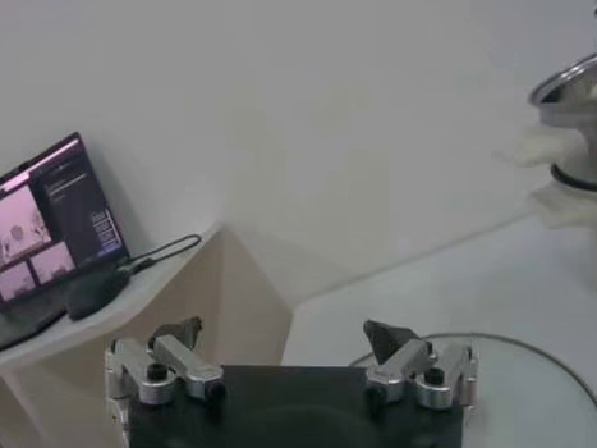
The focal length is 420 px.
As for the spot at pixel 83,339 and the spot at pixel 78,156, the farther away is the spot at pixel 78,156.
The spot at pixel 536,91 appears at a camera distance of 423 mm.
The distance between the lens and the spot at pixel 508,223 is 688 mm.
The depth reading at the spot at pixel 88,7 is 691 mm.
